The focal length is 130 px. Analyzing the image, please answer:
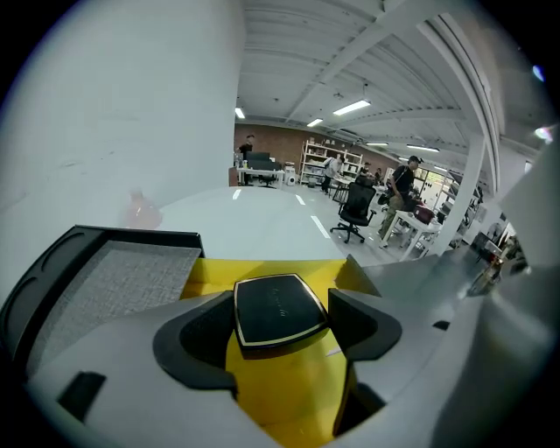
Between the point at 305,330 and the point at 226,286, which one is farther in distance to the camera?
the point at 226,286

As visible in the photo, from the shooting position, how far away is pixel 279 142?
4889 millimetres

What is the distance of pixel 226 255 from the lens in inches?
8.17

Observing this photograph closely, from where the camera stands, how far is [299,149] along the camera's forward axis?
5071 millimetres

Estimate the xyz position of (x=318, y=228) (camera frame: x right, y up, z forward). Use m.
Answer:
(0.100, -0.004, 0.332)

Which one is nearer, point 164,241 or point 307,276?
point 164,241

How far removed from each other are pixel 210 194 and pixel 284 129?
5745 mm

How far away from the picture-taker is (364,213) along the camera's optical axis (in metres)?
2.194

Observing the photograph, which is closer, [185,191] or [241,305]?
[241,305]

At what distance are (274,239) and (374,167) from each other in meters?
7.100

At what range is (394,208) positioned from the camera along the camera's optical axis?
6.639 ft

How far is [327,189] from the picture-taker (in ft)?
15.648

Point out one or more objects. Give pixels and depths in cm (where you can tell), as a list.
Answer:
- compact (277, 307): 9.6 cm
- yellow box (289, 395)
- black case (130, 233)

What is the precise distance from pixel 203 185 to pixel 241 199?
19.60 inches

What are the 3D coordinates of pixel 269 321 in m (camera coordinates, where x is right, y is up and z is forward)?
(-0.008, -0.073, 0.088)

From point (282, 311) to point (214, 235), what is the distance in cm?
20.9

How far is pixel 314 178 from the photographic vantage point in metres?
5.382

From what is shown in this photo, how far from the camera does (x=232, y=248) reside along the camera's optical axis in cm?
22.5
